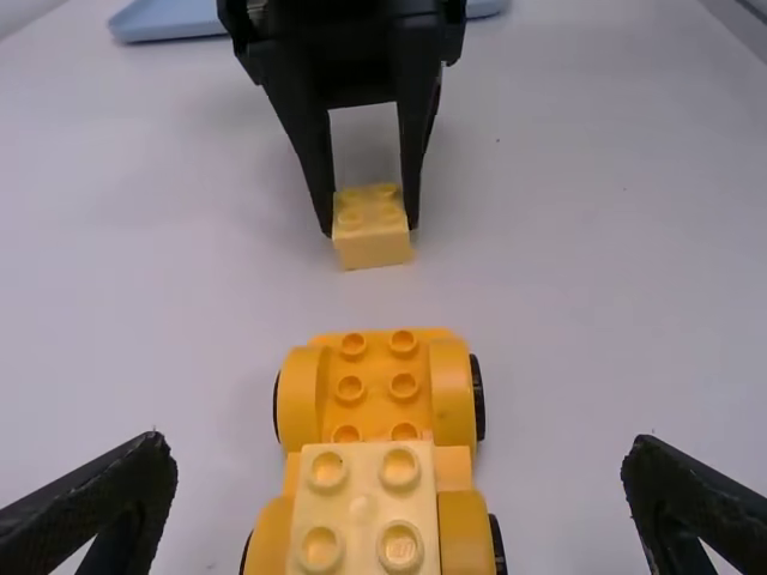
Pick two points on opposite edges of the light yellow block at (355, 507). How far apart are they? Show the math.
Real size ≈ 3.1 cm
Endpoints: (294, 507), (436, 507)
Apparent size = 436 − 294 = 142 px
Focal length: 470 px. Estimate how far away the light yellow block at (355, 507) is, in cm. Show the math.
Depth = focal length × real size ÷ apparent size = 470 × 3.1 ÷ 142 = 10.3 cm
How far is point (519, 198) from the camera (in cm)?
23.0
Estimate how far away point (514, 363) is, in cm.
16.7
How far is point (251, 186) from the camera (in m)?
0.26
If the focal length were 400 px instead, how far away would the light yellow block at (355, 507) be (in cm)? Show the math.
Depth = focal length × real size ÷ apparent size = 400 × 3.1 ÷ 142 = 8.7 cm
